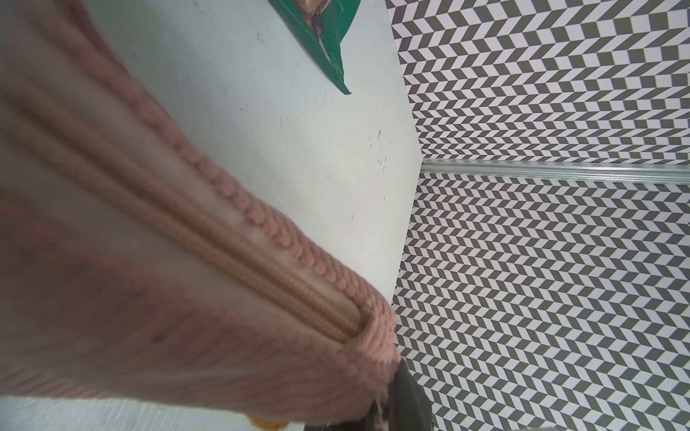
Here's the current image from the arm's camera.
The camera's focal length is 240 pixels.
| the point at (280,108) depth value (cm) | 24.9 |
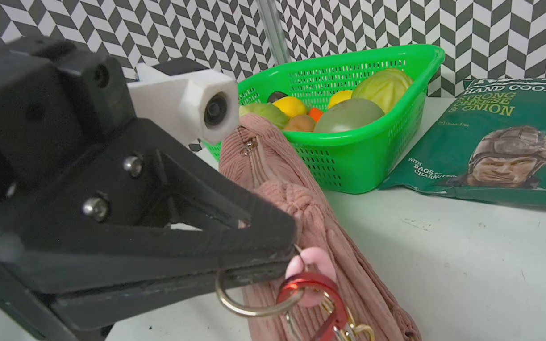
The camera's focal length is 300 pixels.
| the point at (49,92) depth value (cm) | 10.4 |
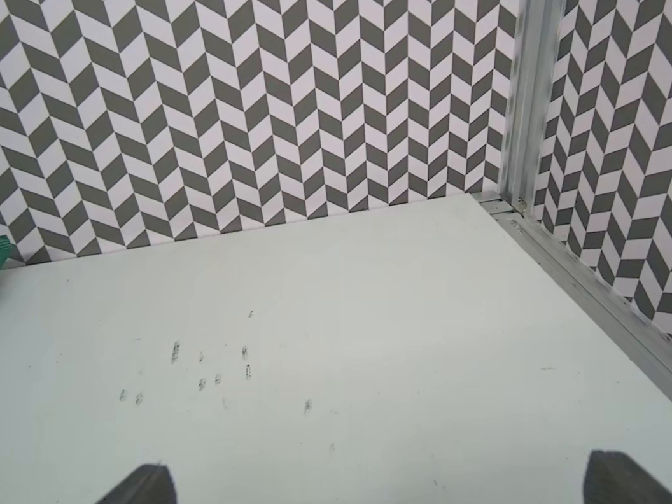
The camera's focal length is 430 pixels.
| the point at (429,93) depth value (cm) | 47.7 |
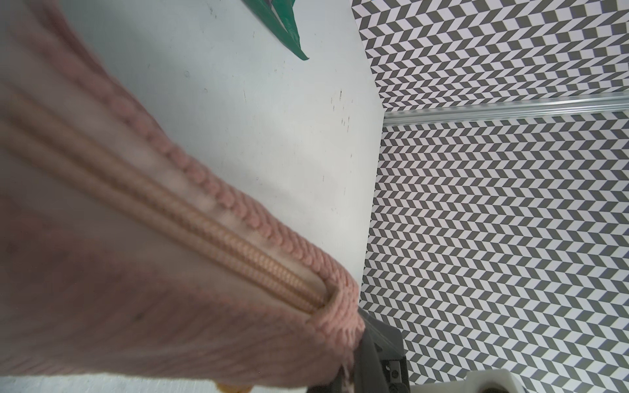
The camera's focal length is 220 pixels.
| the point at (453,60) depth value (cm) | 56.0 |
